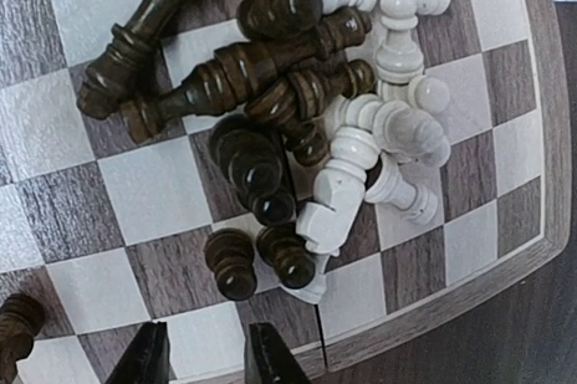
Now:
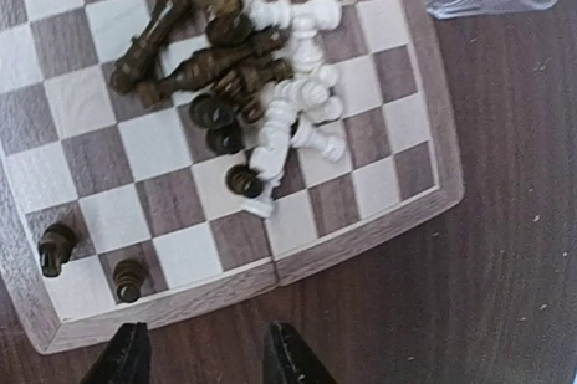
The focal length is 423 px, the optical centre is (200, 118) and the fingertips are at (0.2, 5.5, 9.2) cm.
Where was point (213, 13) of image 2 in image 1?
out of view
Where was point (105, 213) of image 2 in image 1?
[83, 284]
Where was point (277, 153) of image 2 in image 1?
[343, 214]
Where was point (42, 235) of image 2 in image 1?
out of view
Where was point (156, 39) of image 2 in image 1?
[153, 28]
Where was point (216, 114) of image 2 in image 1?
[251, 175]
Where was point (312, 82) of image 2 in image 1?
[406, 102]
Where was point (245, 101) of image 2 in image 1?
[300, 131]
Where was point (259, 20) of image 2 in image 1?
out of view
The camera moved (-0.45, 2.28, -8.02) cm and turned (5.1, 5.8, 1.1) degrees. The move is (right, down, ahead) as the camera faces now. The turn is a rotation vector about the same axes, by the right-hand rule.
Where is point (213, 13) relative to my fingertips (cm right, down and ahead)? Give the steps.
In image 1: out of view, so can't triangulate
Estimated depth: about 19.3 cm
Right of the camera = (x - centre x) * depth / focal length = (213 - 200) * 19.3 / 423 = 0.6 cm
Down from the camera = (y - centre y) * depth / focal length = (13 - 118) * 19.3 / 423 = -4.8 cm
From the fingertips = (right, down, depth) - fingertips = (0.6, -4.8, 19.3) - (0.2, 5.5, 9.2) = (0.4, -10.3, 10.1) cm
Would closing now pinch that exact spot? no
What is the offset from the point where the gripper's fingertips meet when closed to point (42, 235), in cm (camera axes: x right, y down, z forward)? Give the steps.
In image 1: out of view, so can't triangulate
Estimated depth: about 18.0 cm
Right of the camera: about -7.2 cm
Down from the camera: about 5.4 cm
From the fingertips = (right, down, depth) - fingertips = (-7.2, 5.4, 18.0) - (0.2, 5.5, 9.2) = (-7.4, -0.1, 8.8) cm
Would closing now pinch that exact spot? no
